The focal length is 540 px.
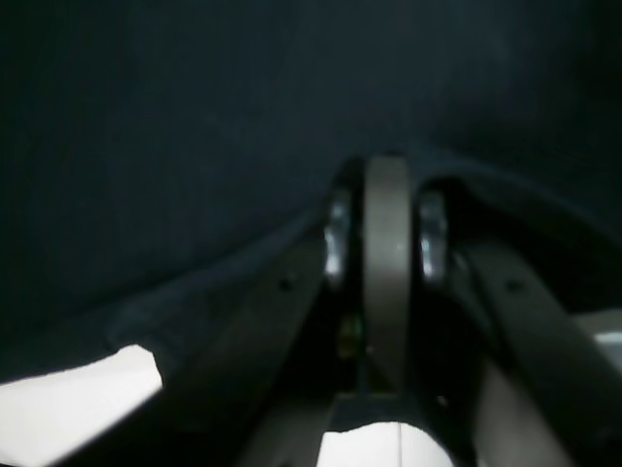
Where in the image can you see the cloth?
(161, 68)

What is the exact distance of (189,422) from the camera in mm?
62

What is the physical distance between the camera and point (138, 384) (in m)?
0.266

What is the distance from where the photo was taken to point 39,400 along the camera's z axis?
31.0cm

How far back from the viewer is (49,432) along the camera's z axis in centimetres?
31.3

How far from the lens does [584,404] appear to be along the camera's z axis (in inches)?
2.27

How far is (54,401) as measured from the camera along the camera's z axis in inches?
11.97

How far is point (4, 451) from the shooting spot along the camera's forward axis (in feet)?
1.094

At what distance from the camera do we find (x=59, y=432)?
310 millimetres
